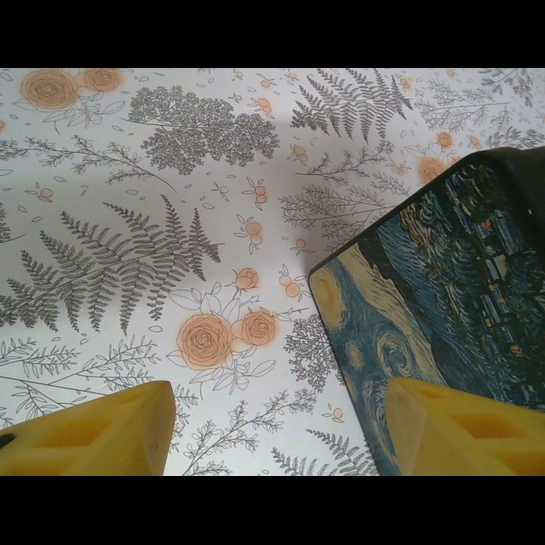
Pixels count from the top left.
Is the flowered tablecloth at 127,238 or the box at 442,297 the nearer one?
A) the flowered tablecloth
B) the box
B
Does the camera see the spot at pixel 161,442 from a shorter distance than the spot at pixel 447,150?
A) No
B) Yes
B
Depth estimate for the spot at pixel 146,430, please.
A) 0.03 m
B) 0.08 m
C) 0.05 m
B
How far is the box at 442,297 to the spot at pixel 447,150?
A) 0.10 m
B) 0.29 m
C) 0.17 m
B
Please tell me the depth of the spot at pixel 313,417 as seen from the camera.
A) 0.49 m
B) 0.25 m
B
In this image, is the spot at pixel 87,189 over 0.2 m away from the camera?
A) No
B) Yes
B
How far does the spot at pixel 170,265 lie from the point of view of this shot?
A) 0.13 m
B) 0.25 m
B
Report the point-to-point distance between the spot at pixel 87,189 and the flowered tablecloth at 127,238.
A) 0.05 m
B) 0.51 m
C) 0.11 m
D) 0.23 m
A
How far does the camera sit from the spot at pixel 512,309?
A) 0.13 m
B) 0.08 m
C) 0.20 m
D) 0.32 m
A
